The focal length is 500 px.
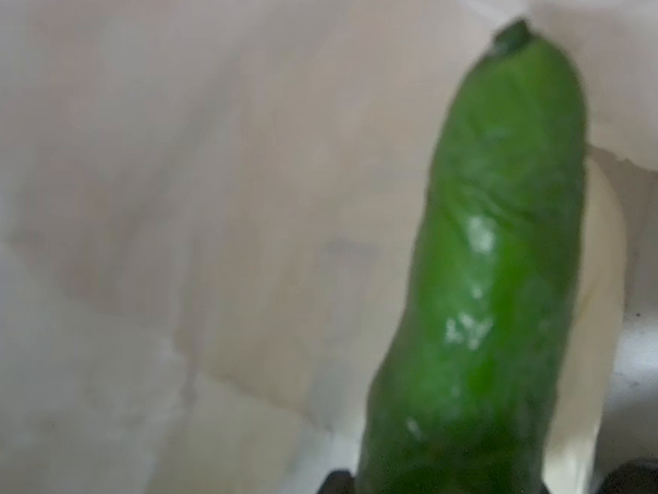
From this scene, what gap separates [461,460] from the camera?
0.186 ft

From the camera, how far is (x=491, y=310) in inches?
1.92

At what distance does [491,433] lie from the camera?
0.055 metres

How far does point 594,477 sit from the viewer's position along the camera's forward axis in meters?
0.164

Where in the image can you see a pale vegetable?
(599, 307)

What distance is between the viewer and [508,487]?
0.194 feet

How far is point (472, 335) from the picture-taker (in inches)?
1.97

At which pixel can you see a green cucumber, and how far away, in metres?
[491, 307], 0.049 metres

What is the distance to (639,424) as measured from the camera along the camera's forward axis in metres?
0.157
